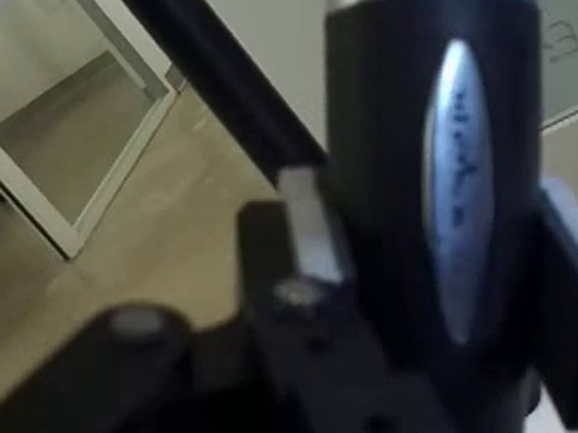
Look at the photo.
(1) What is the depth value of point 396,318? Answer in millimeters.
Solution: About 145 millimeters.
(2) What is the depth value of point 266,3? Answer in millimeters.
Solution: About 1665 millimeters.
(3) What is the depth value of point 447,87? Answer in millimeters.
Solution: About 139 millimeters.
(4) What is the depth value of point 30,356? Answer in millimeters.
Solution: About 3176 millimeters.
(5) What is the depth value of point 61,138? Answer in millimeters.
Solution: About 4397 millimeters.
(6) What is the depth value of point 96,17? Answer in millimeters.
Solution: About 4266 millimeters.
